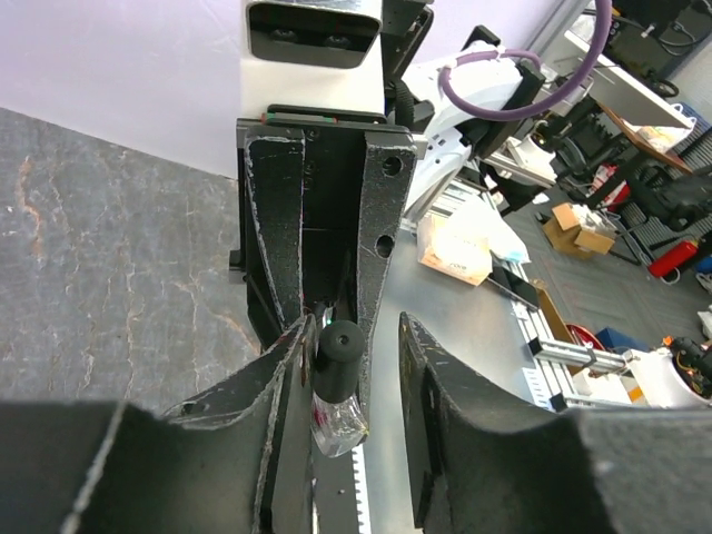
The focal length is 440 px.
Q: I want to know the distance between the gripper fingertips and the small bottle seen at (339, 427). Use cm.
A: 4.3 centimetres
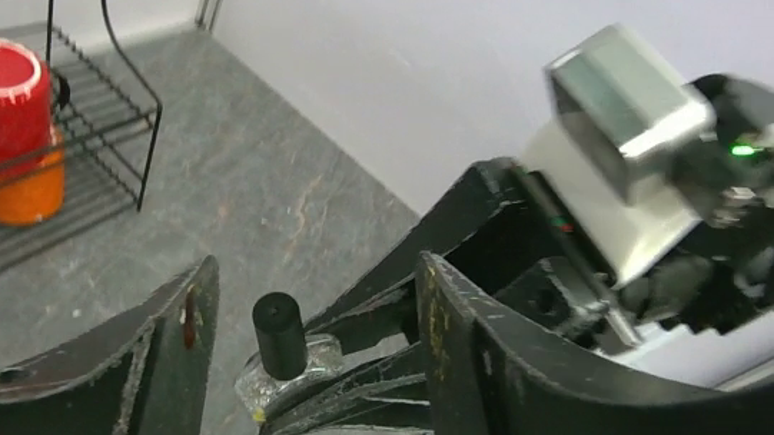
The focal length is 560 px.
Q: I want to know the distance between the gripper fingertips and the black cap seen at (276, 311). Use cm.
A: 2.7 centimetres
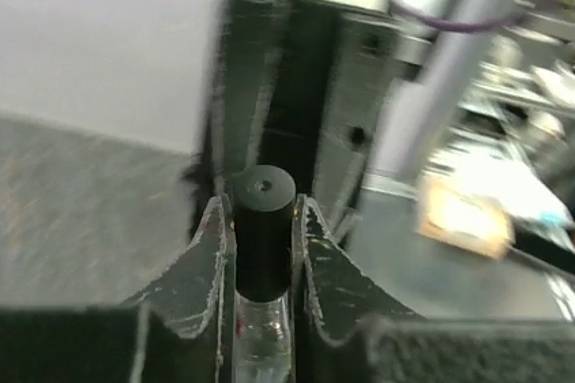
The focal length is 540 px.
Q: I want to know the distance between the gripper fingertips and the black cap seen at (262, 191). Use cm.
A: 3.1 centimetres
